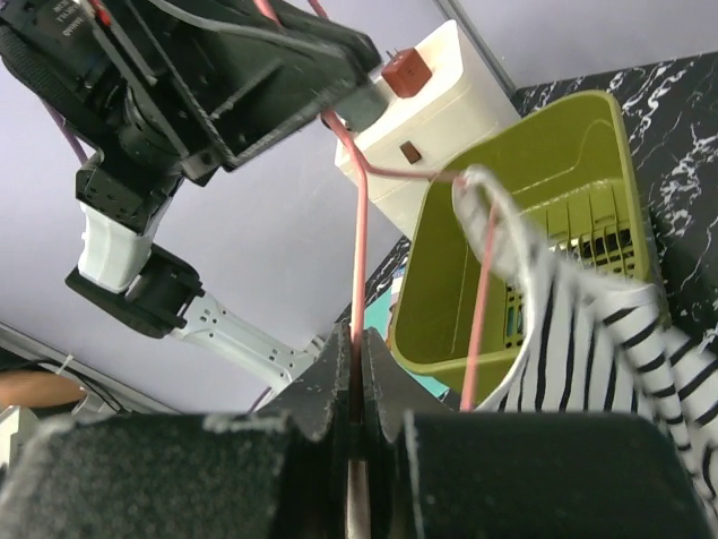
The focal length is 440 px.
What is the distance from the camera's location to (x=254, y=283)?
89.0cm

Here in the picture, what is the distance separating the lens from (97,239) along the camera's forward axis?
0.410 metres

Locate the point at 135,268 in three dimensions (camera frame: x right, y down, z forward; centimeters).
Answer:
(-23.2, -0.1, 45.9)

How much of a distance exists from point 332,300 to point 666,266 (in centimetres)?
62.6

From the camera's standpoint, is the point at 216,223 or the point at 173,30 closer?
the point at 173,30

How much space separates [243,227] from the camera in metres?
0.856

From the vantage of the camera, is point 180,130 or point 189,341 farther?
point 189,341

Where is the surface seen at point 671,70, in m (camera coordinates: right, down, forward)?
(0.517, -0.329, 0.724)

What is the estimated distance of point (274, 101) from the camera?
18.0 centimetres

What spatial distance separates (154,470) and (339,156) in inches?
30.95

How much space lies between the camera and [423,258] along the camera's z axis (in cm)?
61.8

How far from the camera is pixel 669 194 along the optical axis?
0.581 m

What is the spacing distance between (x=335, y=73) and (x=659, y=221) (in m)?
0.570

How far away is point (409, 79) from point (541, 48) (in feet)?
1.146

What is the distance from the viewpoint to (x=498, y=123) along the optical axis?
0.702 meters

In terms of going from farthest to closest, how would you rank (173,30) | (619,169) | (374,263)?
(374,263)
(619,169)
(173,30)

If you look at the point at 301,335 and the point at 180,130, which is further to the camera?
the point at 301,335

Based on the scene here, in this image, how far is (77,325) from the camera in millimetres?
776

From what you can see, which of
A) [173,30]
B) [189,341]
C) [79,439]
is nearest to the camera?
[79,439]

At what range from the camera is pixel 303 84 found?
0.168m

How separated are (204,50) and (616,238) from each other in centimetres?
55.1

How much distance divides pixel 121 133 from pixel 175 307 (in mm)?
287

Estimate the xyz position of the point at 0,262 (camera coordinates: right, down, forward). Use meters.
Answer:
(-0.576, -0.012, 0.708)
